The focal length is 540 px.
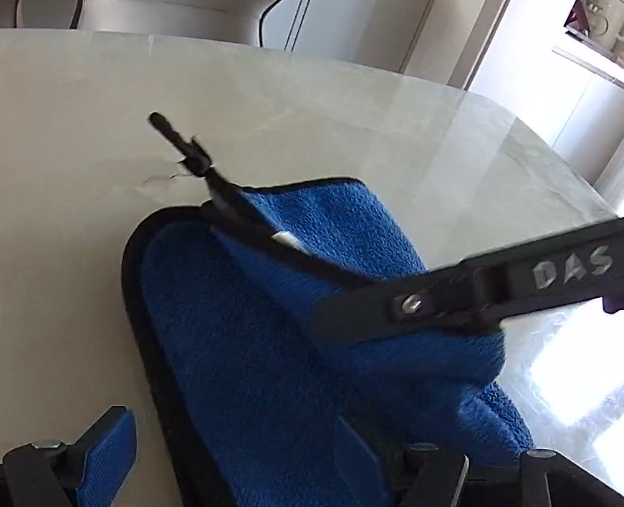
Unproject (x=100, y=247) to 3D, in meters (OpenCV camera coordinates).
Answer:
(-0.103, -0.004, 0.250)

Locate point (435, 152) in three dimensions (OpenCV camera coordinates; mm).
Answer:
(116, -94, 487)

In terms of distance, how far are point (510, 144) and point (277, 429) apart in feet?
1.71

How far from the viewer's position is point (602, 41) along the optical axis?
1932 millimetres

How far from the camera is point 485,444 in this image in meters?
0.19

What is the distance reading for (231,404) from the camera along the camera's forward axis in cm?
19.4

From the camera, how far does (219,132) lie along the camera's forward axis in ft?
1.23

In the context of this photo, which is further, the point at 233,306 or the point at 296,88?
the point at 296,88

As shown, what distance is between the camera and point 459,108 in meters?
0.63

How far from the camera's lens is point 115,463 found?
0.365 ft

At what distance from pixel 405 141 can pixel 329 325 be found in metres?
0.35

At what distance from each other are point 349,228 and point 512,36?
4.100 ft

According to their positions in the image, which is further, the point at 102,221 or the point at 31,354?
the point at 102,221

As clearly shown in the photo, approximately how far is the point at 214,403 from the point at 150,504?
0.148ft

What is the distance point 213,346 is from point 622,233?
0.16 metres

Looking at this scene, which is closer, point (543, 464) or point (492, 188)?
point (543, 464)

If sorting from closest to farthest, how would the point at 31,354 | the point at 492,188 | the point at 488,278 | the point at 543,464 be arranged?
the point at 543,464 < the point at 488,278 < the point at 31,354 < the point at 492,188

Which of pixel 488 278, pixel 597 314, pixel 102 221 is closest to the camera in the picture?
pixel 488 278

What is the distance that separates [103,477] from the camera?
0.334ft

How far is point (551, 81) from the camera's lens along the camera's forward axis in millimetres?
1662

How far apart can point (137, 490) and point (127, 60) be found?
372mm

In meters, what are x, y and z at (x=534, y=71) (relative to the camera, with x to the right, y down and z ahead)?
(0.647, -0.522, 1.384)

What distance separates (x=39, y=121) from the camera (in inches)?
12.44
